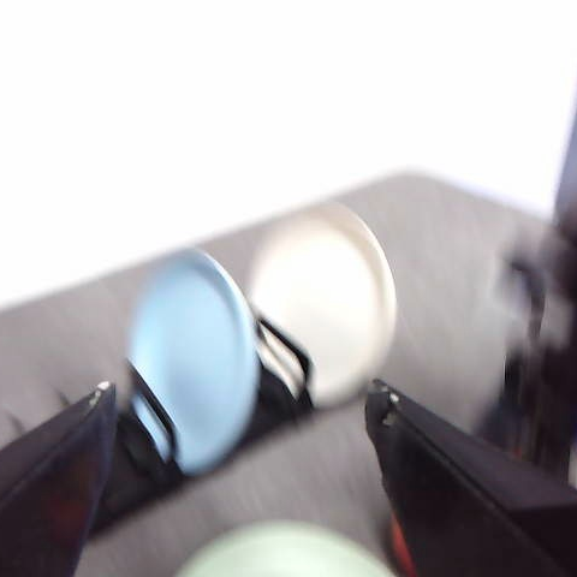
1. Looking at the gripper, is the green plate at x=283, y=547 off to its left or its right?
I'd say right.
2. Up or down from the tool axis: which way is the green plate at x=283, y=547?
Move down.
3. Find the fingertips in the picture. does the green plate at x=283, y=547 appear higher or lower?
In the picture, the green plate at x=283, y=547 appears lower than the fingertips.
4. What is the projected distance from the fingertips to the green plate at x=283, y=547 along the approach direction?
Looks like 0.238 m.
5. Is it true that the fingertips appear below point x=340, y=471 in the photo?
No.
